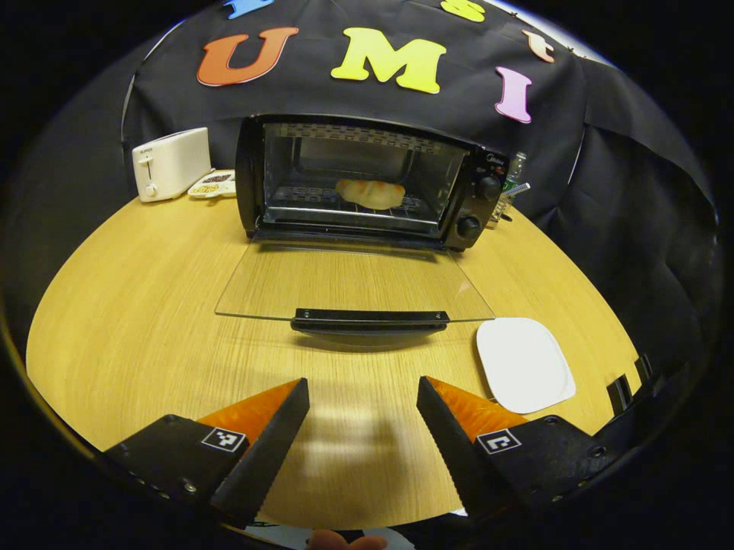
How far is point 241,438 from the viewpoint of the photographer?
0.062 meters

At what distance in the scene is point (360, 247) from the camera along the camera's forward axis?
302mm

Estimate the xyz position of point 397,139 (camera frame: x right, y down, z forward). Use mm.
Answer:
(30, -159, 215)

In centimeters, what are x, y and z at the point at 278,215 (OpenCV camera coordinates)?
(-10.5, -8.1, 26.9)

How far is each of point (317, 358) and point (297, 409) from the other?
67mm

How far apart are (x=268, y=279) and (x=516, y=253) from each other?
15.08 inches

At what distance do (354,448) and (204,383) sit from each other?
122 mm

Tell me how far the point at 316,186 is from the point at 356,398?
0.302m

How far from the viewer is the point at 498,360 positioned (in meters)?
0.189

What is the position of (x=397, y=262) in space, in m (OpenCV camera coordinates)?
(0.036, -0.017, 0.289)

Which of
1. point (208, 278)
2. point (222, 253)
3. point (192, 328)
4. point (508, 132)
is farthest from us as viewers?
point (508, 132)

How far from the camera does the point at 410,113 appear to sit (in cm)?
54.3

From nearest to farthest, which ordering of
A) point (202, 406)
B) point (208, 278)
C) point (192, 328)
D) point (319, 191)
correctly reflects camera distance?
1. point (202, 406)
2. point (192, 328)
3. point (208, 278)
4. point (319, 191)

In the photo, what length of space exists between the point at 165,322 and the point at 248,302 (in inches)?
3.59

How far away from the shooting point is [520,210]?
2.560 feet

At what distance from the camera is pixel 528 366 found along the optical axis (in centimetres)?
18.4

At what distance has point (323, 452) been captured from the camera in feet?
0.388

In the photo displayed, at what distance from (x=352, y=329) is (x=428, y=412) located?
0.089 metres

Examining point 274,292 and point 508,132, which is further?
point 508,132

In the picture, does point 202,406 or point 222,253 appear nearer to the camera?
point 202,406

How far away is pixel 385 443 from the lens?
5.09 inches

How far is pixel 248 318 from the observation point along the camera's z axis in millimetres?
196

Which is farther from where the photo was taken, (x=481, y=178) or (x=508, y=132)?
(x=508, y=132)
